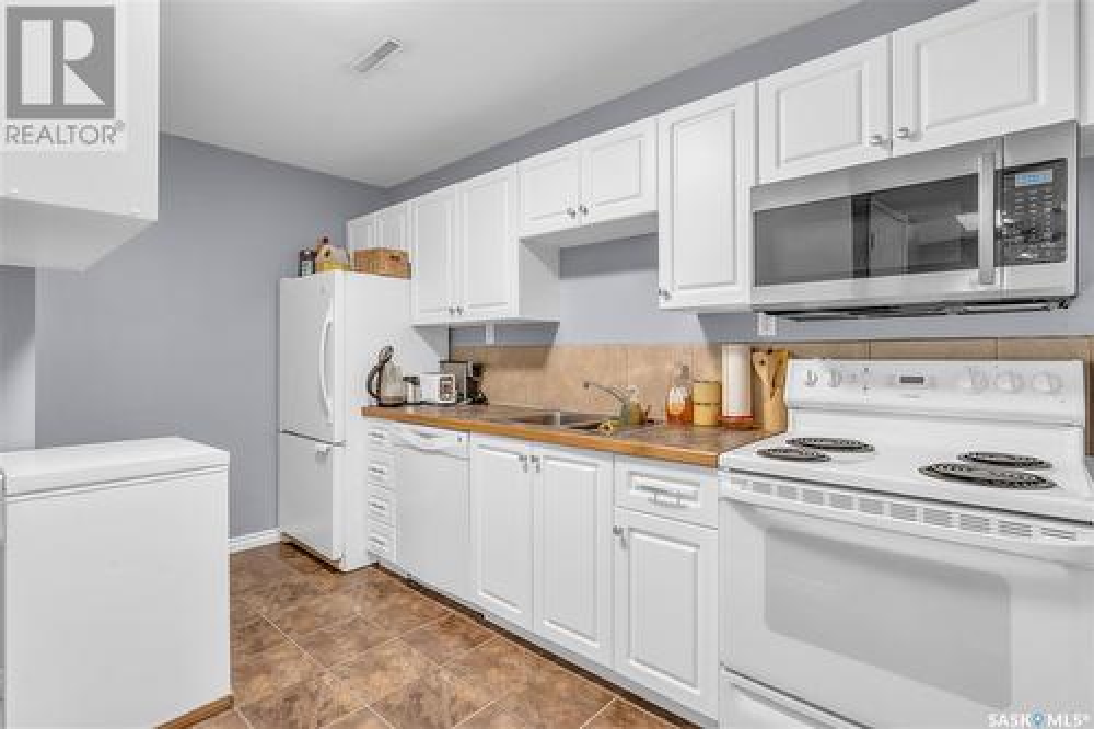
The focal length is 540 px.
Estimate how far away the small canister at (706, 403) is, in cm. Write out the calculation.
Edges: (706, 380), (706, 426)
True size ≈ 20.1 cm
Size in pixels = 426 − 380 = 46 px
Distance = focal length × true size / size in pixels = 540 × 20.1 / 46 = 236.0 cm
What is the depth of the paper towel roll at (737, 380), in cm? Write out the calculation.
Edges: (736, 343), (737, 426)
True size ≈ 34.8 cm
Size in pixels = √((737 − 736)² + (426 − 343)²) = 83 px
Distance = focal length × true size / size in pixels = 540 × 34.8 / 83 = 226.4 cm
